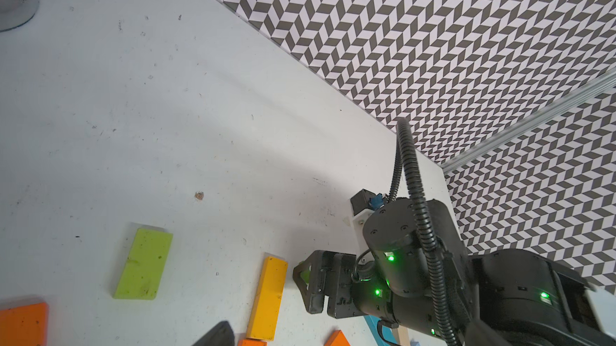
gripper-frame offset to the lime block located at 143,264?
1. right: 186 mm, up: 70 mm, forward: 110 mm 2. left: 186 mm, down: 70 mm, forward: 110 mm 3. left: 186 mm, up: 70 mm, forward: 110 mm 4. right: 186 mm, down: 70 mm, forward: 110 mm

2

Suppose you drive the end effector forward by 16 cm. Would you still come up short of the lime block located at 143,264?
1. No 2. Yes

1

